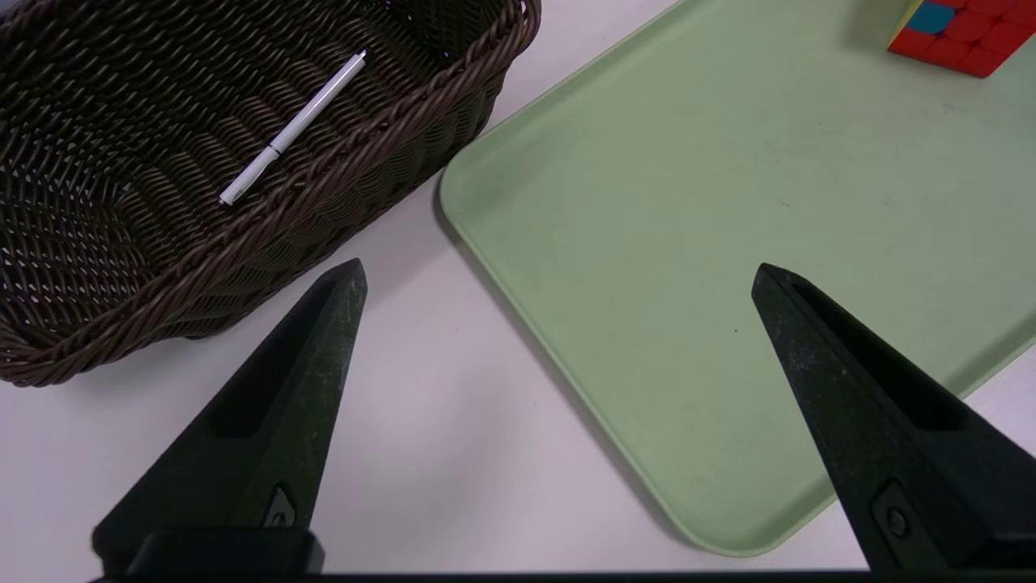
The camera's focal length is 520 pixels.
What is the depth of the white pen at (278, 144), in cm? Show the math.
True size ≈ 13.4 cm
Edge pixels: (222, 203), (366, 53)
Size in the image = √((366 − 222)² + (203 − 53)²) = 208 px
Distance = focal length × true size / size in the image = 520 × 13.4 / 208 = 33.5 cm
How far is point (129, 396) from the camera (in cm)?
32.0
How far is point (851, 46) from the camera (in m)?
0.319
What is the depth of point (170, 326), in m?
0.261
